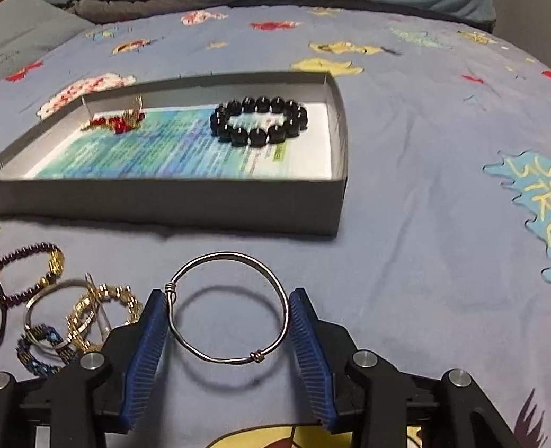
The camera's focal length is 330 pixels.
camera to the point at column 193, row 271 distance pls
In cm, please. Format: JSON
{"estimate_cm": 16.0}
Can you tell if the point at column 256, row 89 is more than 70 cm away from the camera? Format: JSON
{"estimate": false}
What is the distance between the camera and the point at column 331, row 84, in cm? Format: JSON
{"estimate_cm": 27.6}
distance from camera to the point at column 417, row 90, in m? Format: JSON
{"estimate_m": 0.340}
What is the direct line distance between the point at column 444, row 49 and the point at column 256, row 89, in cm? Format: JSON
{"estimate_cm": 48.2}
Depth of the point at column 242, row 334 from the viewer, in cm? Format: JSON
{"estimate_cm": 13.5}
